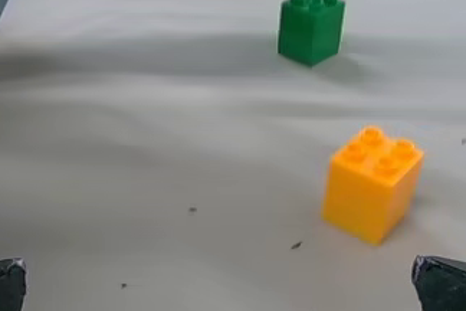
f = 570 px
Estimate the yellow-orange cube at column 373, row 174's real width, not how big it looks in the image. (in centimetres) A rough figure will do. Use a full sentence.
A grasp on the yellow-orange cube at column 373, row 174 requires a jaw opening of about 4 cm.
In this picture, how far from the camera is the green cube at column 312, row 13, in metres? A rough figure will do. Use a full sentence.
The green cube at column 312, row 13 has a depth from the camera of 0.35 m.
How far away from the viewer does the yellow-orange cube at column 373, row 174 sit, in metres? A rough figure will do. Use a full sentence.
The yellow-orange cube at column 373, row 174 appears at a camera distance of 0.24 m.
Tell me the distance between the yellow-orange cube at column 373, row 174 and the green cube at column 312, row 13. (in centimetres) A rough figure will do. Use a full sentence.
Taking depth into account, the yellow-orange cube at column 373, row 174 and the green cube at column 312, row 13 are 16 cm apart.
